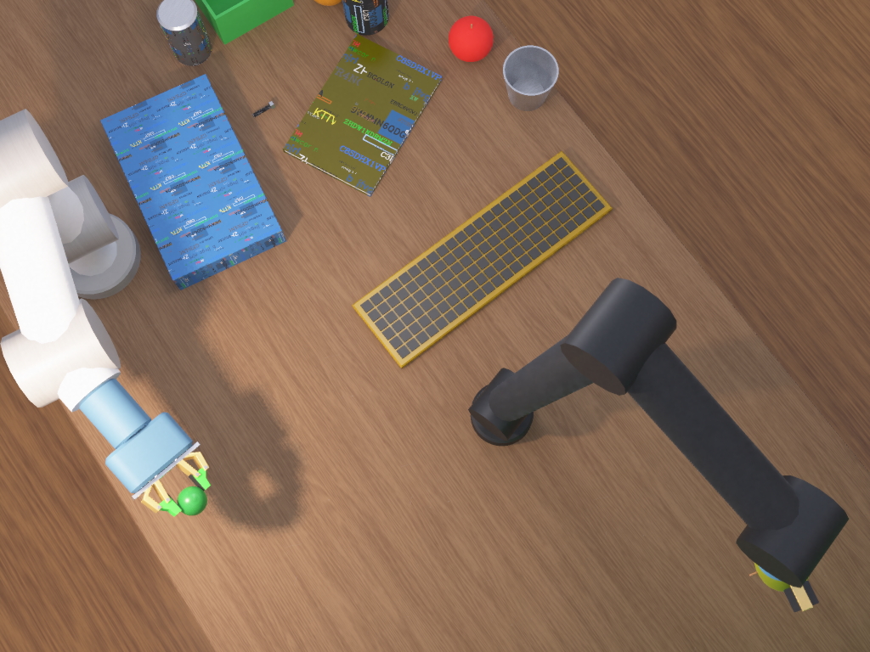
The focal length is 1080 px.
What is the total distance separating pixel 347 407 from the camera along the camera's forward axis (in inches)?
66.42

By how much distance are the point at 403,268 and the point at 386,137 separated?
23.2 cm

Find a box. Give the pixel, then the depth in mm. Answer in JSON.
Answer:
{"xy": [193, 182], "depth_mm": 1735}

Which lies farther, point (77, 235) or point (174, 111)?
point (174, 111)

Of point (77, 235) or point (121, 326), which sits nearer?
point (77, 235)

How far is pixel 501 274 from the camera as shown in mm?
1725

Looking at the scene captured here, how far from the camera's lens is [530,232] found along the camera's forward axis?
174.4cm

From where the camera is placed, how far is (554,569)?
161.9 cm

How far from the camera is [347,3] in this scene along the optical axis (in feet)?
5.832

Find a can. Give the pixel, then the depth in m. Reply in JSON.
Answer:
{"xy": [184, 30], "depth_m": 1.740}

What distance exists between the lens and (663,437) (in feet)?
5.479

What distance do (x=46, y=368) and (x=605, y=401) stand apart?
32.49 inches

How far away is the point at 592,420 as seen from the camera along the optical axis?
5.505 ft

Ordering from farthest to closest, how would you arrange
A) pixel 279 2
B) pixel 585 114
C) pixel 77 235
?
1. pixel 585 114
2. pixel 279 2
3. pixel 77 235

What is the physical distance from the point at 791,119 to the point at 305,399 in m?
1.596

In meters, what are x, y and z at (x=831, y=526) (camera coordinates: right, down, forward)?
(0.375, 0.190, 1.018)

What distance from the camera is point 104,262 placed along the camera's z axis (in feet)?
5.550

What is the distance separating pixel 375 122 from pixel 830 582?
3.343 feet

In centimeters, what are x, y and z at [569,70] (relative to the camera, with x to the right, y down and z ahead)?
(33.9, -64.4, 271.6)
